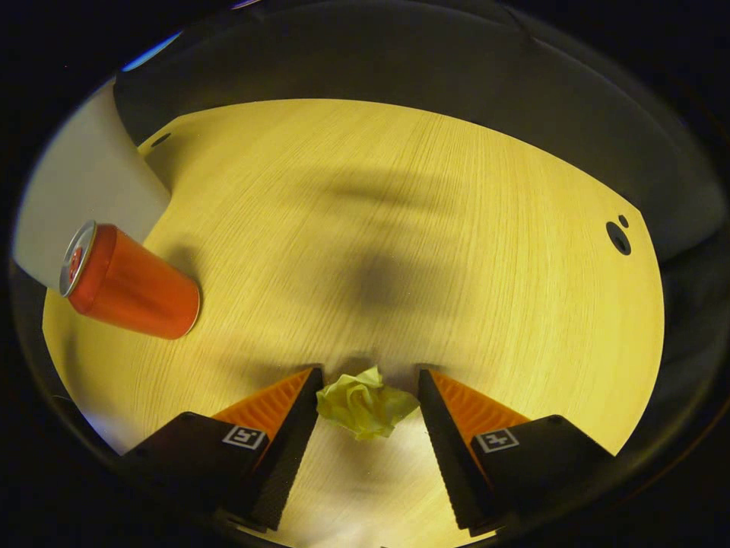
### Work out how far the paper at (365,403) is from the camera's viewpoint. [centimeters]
around 11.5 centimeters

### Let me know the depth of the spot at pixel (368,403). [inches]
around 4.5 inches

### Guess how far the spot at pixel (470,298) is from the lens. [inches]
around 6.6 inches

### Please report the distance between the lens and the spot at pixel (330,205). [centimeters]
around 20.3 centimeters

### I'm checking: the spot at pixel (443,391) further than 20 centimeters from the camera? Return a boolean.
false

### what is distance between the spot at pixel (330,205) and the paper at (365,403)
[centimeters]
around 17.6 centimeters

